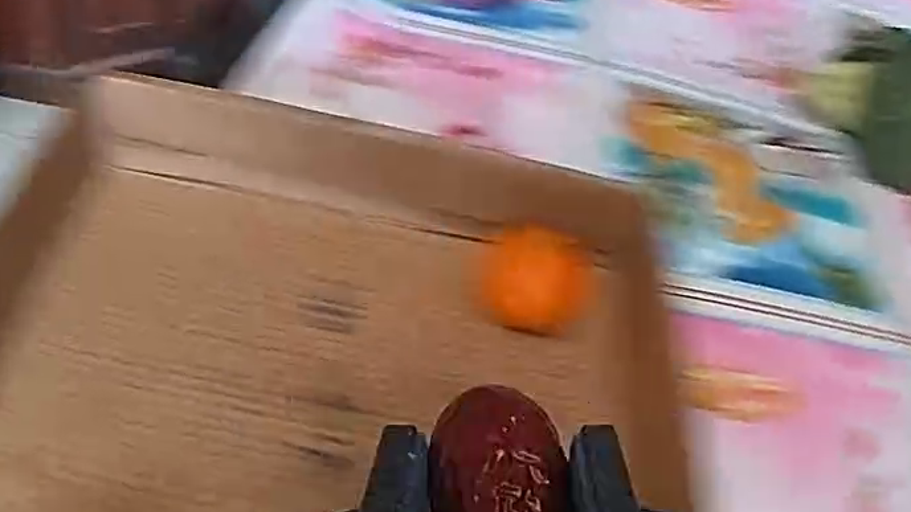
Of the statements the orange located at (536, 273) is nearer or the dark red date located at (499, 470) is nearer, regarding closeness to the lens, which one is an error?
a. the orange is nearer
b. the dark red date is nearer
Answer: a
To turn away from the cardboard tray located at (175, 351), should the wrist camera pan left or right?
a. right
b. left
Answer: a
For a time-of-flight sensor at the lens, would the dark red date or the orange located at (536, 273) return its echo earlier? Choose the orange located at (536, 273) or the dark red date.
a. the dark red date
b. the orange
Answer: a
